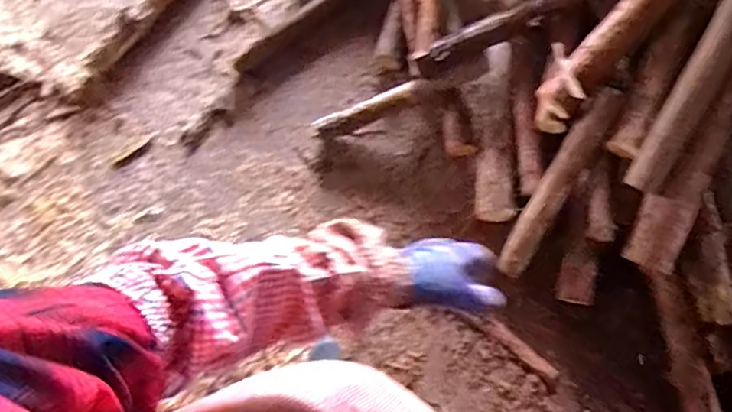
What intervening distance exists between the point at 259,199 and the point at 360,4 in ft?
2.289

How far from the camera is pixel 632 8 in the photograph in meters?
1.189

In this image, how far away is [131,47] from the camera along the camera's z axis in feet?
5.851

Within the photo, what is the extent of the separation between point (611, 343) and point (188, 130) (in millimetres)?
1332

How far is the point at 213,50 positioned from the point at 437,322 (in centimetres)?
108.4

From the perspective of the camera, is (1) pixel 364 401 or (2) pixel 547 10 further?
(2) pixel 547 10

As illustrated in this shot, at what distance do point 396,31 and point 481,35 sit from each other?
0.846ft

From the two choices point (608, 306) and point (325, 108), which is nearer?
point (608, 306)

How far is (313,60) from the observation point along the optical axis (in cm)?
174.4

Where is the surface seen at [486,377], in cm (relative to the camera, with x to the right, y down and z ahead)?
(29.9, 42.6, 131.7)

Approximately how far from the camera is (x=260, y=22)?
1756mm

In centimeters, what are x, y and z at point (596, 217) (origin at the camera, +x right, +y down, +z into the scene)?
(54.3, 2.7, 122.7)

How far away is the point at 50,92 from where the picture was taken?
1807 millimetres

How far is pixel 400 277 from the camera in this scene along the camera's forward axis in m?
0.487

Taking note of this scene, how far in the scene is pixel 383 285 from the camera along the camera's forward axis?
1.563ft

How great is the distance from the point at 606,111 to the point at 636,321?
518mm

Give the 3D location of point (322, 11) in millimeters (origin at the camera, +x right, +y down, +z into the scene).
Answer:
(-130, -606, 1717)

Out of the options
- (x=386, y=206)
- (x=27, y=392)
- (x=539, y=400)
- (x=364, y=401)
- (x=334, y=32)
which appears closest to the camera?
(x=27, y=392)

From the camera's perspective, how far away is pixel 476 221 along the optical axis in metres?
1.433

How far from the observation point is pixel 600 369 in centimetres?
130.9

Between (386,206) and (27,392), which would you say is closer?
(27,392)

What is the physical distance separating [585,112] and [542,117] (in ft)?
0.401

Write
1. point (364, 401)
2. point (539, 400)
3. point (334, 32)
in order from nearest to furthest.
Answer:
1. point (364, 401)
2. point (539, 400)
3. point (334, 32)
